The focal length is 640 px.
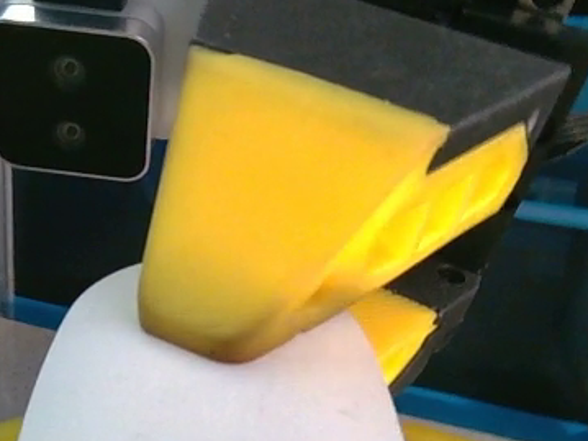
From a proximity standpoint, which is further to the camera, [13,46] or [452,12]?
[13,46]

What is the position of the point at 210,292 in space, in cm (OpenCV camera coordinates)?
(-1.0, 0.8, 7.4)

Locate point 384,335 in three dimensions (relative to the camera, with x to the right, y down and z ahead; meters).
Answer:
(0.016, 0.021, 0.120)

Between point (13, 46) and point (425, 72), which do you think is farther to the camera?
point (13, 46)

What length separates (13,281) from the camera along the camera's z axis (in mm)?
802

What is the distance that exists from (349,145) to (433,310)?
65 mm

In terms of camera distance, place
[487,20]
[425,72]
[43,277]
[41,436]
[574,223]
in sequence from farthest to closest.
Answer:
1. [43,277]
2. [574,223]
3. [487,20]
4. [425,72]
5. [41,436]

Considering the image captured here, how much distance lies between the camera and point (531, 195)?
647 millimetres

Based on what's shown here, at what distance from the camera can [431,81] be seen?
0.086 metres

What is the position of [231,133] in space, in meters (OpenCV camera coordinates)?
(-0.008, -0.010, 0.077)

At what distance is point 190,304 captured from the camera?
0.243 feet

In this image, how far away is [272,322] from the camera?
2.90 inches

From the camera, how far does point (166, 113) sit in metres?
0.164

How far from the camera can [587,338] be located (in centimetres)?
67.2

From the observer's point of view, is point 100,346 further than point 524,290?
No

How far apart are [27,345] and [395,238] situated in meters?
0.680

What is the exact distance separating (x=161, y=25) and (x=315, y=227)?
100 millimetres

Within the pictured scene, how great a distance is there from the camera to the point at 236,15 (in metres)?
0.091

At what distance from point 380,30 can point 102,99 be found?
0.082 m

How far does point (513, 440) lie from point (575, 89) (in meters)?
0.592

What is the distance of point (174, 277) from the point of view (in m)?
0.075

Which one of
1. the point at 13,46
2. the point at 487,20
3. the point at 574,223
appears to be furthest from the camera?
the point at 574,223

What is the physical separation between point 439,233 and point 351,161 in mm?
28
